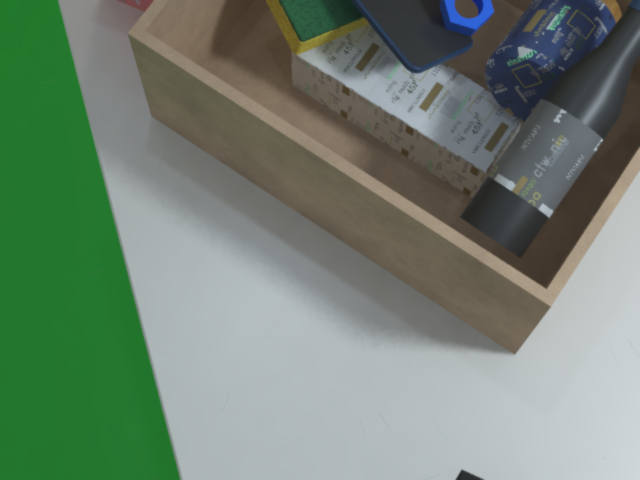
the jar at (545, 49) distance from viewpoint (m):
1.04
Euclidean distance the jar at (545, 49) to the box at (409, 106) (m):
0.13
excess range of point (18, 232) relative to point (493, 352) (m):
0.88
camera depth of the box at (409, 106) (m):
1.11
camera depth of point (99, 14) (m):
1.21
